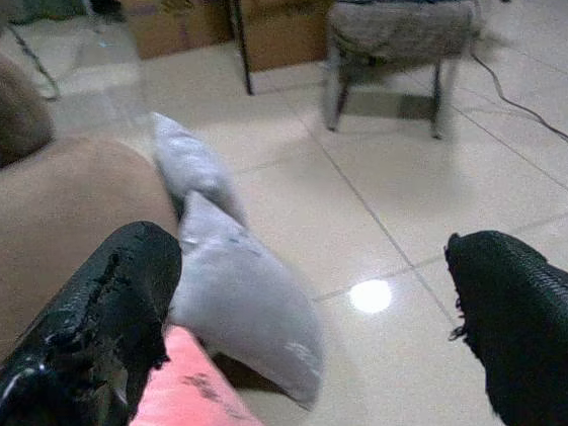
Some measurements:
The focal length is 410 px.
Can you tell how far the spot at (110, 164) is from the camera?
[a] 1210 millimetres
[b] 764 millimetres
[b]

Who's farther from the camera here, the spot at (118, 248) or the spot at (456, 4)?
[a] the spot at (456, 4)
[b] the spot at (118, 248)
[a]

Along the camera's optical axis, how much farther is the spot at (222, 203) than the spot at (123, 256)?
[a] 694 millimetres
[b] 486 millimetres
[a]

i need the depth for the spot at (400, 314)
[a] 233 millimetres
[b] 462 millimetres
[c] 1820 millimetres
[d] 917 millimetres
[d]

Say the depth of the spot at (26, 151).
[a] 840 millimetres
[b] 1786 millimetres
[a]

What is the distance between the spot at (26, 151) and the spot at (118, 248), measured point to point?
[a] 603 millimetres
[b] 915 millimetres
[b]

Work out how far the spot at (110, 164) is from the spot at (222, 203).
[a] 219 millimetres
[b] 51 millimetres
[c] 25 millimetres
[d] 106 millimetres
[a]

